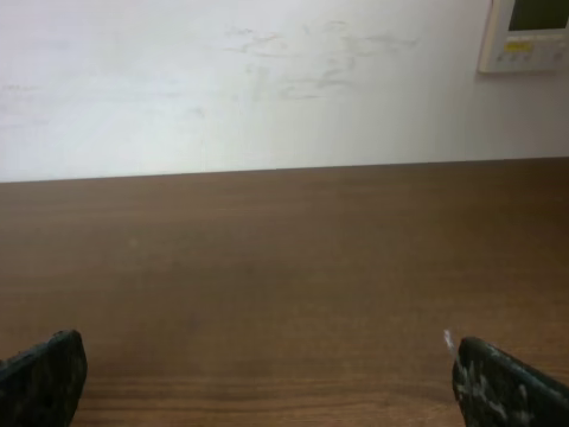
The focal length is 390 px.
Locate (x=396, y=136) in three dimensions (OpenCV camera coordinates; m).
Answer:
(0.179, -0.122, 0.620)

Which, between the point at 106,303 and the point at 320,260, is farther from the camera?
the point at 320,260

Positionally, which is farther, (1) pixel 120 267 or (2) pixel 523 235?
(2) pixel 523 235

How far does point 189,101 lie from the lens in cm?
56.8

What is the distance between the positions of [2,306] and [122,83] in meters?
0.340

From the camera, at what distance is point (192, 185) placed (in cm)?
58.3

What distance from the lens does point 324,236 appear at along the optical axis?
1.484ft

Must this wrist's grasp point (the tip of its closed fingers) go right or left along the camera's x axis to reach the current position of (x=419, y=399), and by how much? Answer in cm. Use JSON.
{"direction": "right", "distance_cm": 9.7}

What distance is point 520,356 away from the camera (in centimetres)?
30.0

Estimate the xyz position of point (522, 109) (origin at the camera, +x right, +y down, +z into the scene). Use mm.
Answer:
(374, -163, 613)

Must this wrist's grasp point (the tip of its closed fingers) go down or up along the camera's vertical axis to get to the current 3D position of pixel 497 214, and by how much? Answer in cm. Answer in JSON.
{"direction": "up", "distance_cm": 3.4}

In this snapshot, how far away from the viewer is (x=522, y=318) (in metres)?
0.335

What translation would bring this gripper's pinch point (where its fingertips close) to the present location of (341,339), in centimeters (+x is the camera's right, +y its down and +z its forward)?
(5.0, 6.9, 22.2)

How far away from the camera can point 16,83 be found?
538mm

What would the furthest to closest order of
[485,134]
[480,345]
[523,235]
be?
[485,134] → [523,235] → [480,345]

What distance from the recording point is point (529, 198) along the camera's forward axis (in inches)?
20.63

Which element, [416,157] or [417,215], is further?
[416,157]

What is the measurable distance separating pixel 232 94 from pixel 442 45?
0.312 m

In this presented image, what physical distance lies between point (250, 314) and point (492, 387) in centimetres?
27.8

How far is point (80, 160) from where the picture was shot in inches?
23.65

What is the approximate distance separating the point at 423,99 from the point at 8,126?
63.4 cm

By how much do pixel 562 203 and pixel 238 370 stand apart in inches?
18.72

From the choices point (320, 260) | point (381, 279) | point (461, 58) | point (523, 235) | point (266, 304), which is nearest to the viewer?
point (266, 304)

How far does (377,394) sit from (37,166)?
1.973 ft

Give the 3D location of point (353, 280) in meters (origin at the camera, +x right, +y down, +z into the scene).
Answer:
(0.068, 0.066, 0.382)

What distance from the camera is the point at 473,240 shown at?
0.440 m

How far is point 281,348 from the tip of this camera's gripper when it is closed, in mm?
227
